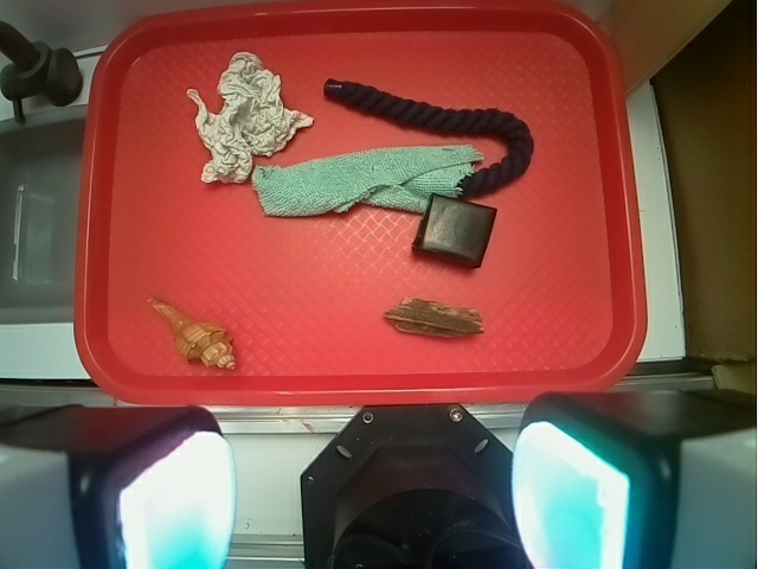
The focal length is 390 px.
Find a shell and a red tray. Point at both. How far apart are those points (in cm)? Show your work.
Shell: pixel (196, 337), depth ~ 24.9 cm
Red tray: pixel (321, 274), depth ~ 27.5 cm
Difference in the image plane ~ 8.9 cm
Depth difference = 27.5 - 24.9 = 2.6 cm
Total distance = sqrt(difference in the image plane**2 + depth difference**2) = sqrt(8.9**2 + 2.6**2) = 9.3 cm
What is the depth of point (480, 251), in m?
0.254
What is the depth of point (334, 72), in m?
0.283
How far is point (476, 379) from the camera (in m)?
0.260
